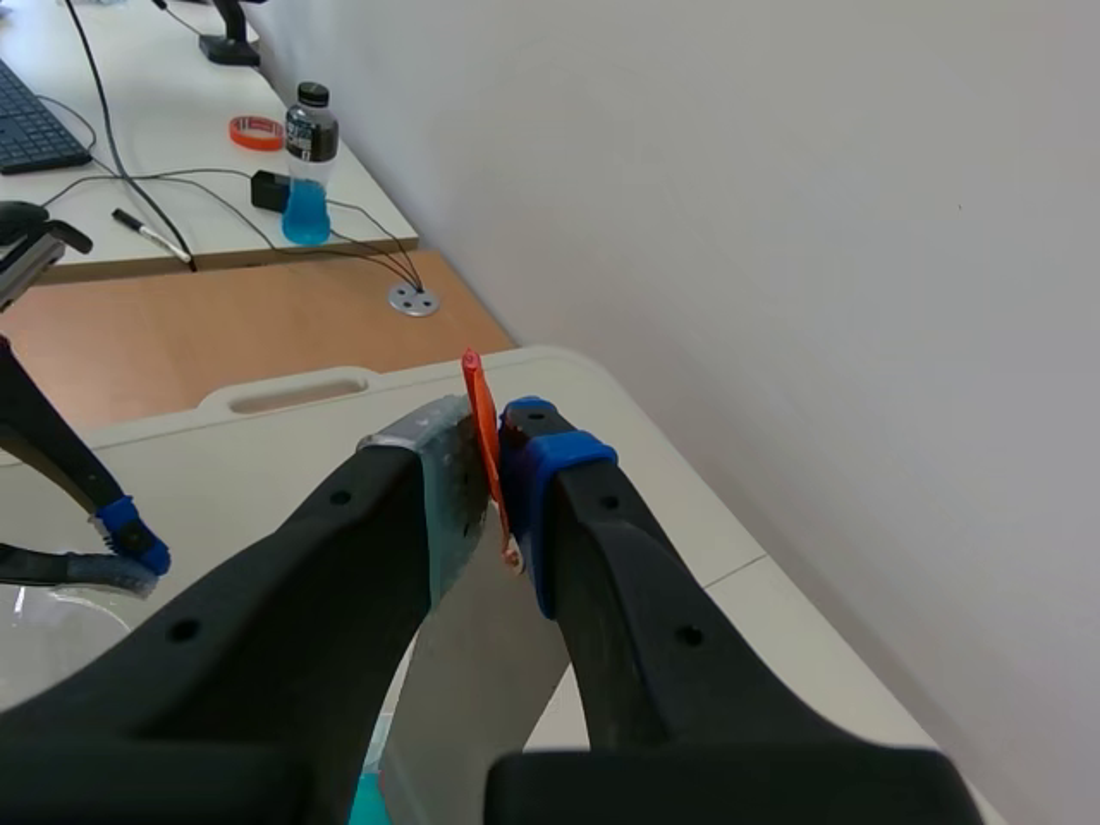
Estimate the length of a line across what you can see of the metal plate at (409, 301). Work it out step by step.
Actual size: about 6.8 cm
Edge pixels: (390, 295), (436, 307)
Apparent size = sqrt((436 - 390)^2 + (307 - 295)^2) = 48 px
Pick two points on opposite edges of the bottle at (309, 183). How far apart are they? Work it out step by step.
Actual size: about 22.0 cm
Edge pixels: (308, 245), (313, 83)
Apparent size = sqrt((313 - 308)^2 + (245 - 83)^2) = 162 px
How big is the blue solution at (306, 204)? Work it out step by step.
Actual size: about 9.1 cm
Edge pixels: (306, 179), (306, 244)
Apparent size = 244 - 179 = 65 px
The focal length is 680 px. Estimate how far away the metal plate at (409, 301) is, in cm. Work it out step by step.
Depth = focal length * actual size / apparent size = 680 * 6.8 / 48 = 96.3 cm
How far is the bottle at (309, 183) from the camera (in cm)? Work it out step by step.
Depth = focal length * actual size / apparent size = 680 * 22.0 / 162 = 92.3 cm
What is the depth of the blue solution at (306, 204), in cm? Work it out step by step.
Depth = focal length * actual size / apparent size = 680 * 9.1 / 65 = 95.2 cm
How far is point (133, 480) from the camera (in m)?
0.41
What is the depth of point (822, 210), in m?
0.57
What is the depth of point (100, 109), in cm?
105.2
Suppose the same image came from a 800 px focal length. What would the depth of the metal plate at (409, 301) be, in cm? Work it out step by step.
Depth = focal length * actual size / apparent size = 800 * 6.8 / 48 = 113.3 cm
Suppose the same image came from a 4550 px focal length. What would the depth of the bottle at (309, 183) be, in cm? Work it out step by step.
Depth = focal length * actual size / apparent size = 4550 * 22.0 / 162 = 617.9 cm
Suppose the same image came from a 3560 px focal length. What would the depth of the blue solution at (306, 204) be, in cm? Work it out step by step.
Depth = focal length * actual size / apparent size = 3560 * 9.1 / 65 = 498.4 cm
